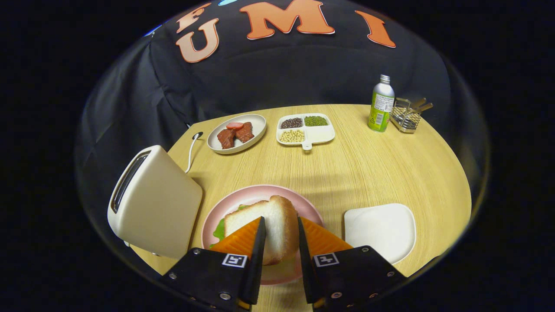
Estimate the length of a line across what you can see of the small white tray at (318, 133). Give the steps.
Physical size ≈ 16.4 cm
Opposite edges: (276, 131), (334, 131)
Apparent size = 334 − 276 = 58 px
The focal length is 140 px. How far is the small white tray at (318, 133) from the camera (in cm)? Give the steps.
Depth = focal length × physical size ÷ apparent size = 140 × 16.4 ÷ 58 = 39.6 cm
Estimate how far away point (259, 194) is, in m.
0.25
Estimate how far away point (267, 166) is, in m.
0.33
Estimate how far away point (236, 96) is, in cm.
64.0
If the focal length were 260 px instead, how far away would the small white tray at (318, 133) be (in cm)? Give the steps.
Depth = focal length × physical size ÷ apparent size = 260 × 16.4 ÷ 58 = 73.5 cm
